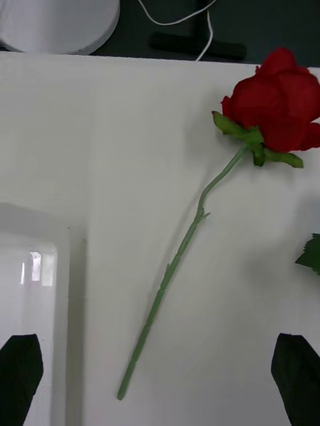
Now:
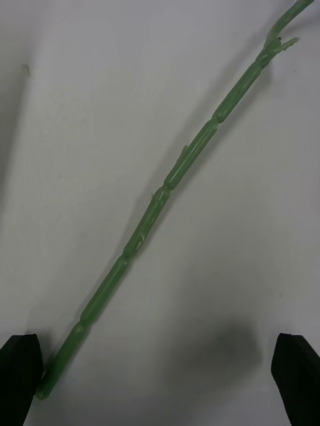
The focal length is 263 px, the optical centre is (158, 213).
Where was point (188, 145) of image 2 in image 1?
[169, 264]
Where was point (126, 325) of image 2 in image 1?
[153, 359]
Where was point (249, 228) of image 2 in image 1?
[206, 300]
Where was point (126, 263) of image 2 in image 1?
[148, 328]
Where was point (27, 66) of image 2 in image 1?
[85, 239]
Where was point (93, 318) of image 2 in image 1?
[136, 358]
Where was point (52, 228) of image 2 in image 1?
[110, 317]
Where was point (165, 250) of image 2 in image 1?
[166, 319]
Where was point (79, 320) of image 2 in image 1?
[130, 360]
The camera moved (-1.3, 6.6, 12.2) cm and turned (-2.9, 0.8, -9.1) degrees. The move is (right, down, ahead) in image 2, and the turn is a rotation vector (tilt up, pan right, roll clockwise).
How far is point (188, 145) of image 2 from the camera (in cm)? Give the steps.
Same point in image 1: (169, 264)
Lens distortion: small
Without the rotation = (169, 264) rotated by (2.9, -0.8, 9.1) degrees = (158, 251)
Parallax in y = 251 − 145 = 106 px
Pixels from centre = 251 − 213 = 38 px
Depth = (focal length × move down − pixels from centre × move ahead) / parallax = (263 × 6.6 − 38 × 12.2) / 106 = (1735.8 − 463.6) / 106 = 1272.2 / 106 = 12.0 cm
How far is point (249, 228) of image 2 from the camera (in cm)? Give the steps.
Same point in image 1: (206, 300)
Lens distortion: small
Without the rotation = (206, 300) rotated by (2.9, -0.8, 9.1) degrees = (188, 291)
Parallax in y = 291 − 228 = 63 px
Pixels from centre = 291 − 213 = 78 px
Depth = (focal length × move down − pixels from centre × move ahead) / parallax = (263 × 6.6 − 78 × 12.2) / 63 = (1735.8 − 951.6) / 63 = 784.2 / 63 = 12.4 cm
